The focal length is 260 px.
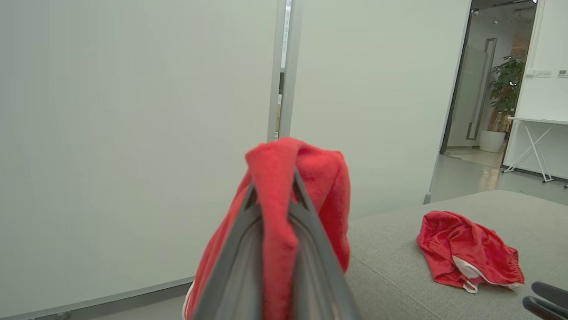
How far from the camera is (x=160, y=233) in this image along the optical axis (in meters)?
0.724

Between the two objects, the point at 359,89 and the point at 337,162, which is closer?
the point at 337,162

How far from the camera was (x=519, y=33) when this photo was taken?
4152mm

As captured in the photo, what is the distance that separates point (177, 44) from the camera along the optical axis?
2.090 feet

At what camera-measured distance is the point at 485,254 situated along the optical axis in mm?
490

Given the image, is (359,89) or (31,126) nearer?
(31,126)

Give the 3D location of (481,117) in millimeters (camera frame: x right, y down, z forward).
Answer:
(3423, -730, 4599)

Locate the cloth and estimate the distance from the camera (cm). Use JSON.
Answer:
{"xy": [276, 204], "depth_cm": 7.2}

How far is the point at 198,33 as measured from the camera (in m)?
0.657

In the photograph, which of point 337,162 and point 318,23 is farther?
point 318,23

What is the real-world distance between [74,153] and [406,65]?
1206 mm

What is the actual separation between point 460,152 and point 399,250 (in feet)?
15.885

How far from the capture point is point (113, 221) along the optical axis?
25.57 inches

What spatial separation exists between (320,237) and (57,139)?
0.711 metres

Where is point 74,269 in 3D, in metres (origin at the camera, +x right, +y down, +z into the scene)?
(-0.541, 0.285, 0.624)

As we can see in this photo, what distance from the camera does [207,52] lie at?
26.82 inches

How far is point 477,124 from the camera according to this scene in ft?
15.162

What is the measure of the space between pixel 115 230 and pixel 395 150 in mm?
1117
